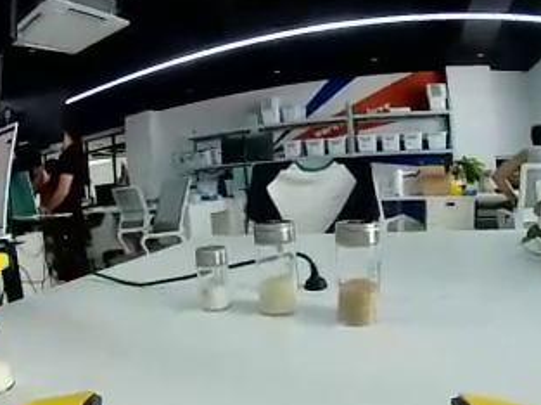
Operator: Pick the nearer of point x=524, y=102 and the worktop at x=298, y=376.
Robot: The worktop at x=298, y=376.
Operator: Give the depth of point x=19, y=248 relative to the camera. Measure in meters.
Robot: 1.671 meters.
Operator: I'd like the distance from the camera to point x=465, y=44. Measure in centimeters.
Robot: 397.7 centimeters.
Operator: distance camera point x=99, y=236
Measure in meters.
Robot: 3.689 meters.
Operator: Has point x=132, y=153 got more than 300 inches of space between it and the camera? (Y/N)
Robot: N.
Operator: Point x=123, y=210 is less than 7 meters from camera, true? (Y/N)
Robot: Y.
